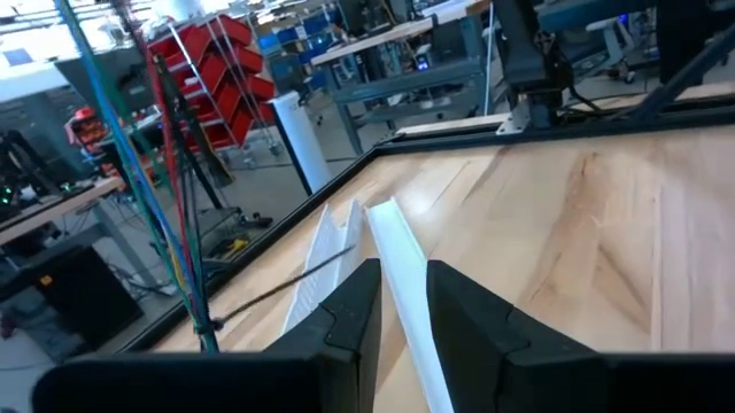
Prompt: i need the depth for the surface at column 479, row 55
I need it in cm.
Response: 233.3 centimetres

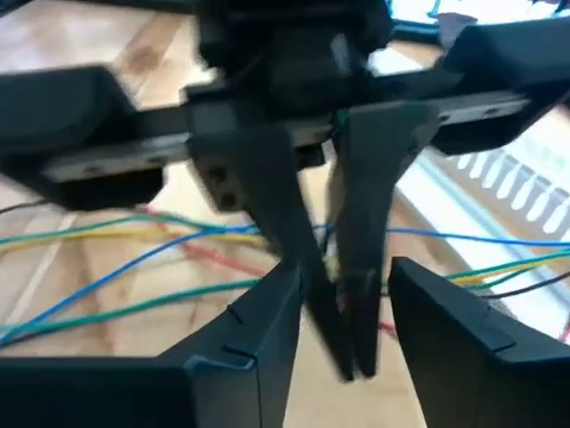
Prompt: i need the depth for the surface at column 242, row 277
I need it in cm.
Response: 22.2 centimetres

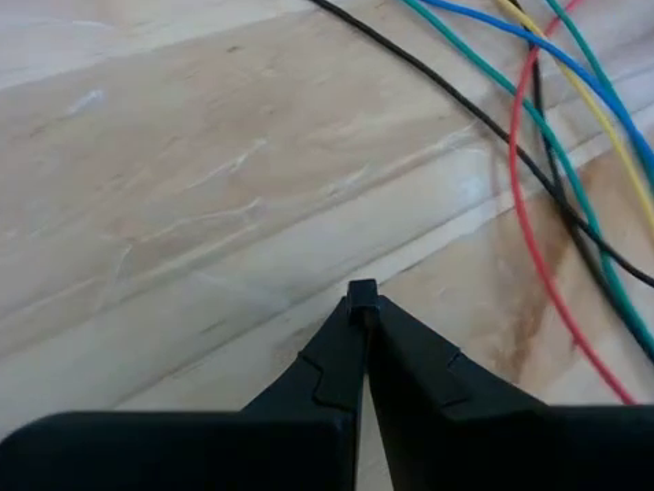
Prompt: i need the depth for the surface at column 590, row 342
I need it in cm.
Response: 12.5 centimetres

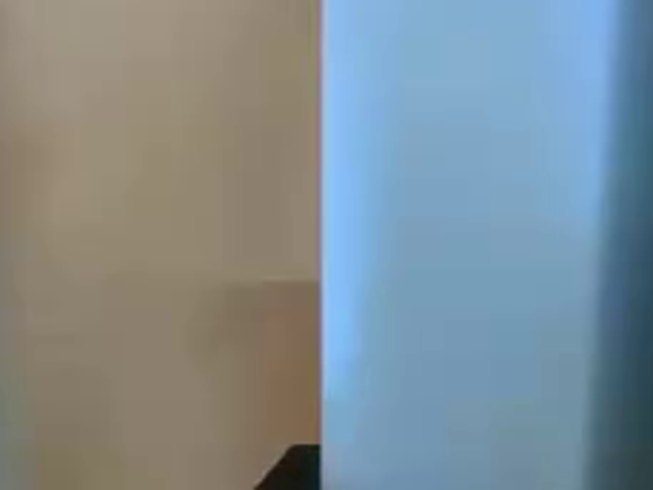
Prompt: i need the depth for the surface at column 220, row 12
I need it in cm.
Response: 27.8 centimetres

